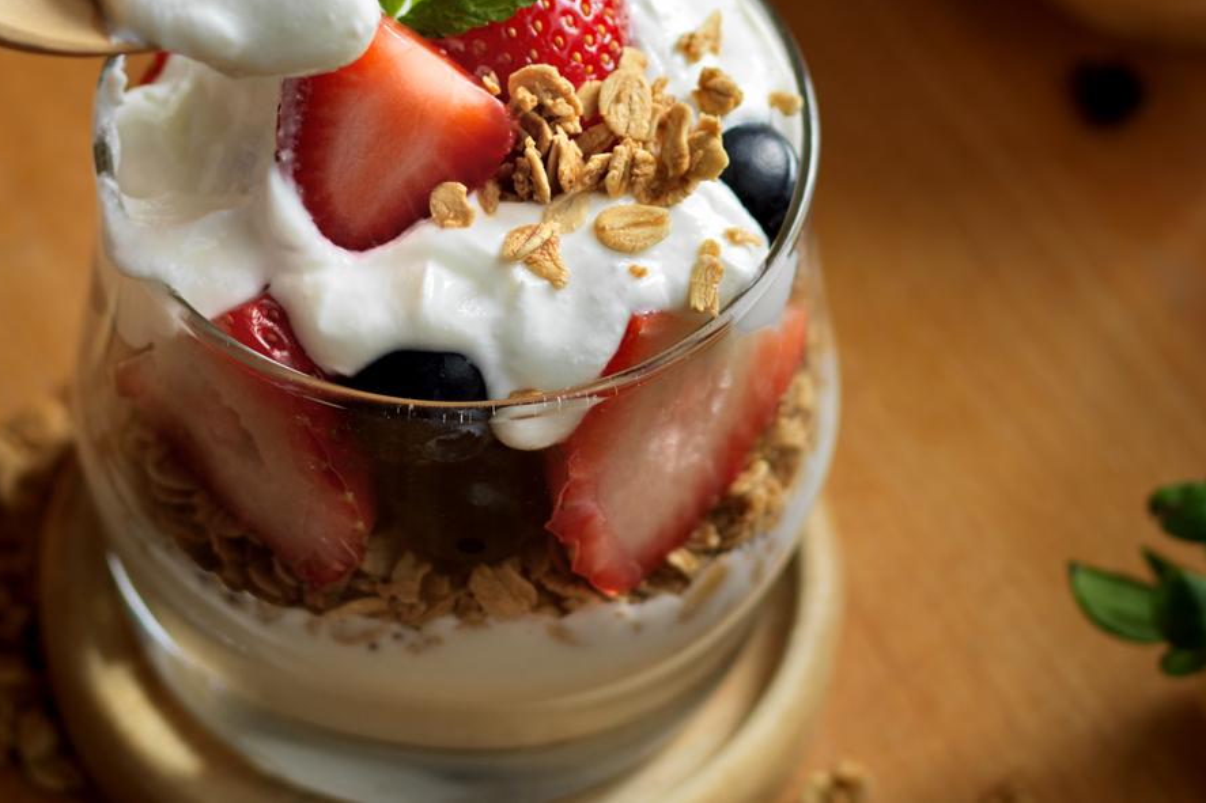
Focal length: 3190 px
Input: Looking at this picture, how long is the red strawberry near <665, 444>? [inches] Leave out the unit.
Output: 1.6
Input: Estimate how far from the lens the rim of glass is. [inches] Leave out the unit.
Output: 14.3
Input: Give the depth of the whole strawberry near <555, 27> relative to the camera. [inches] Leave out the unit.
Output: 14.8
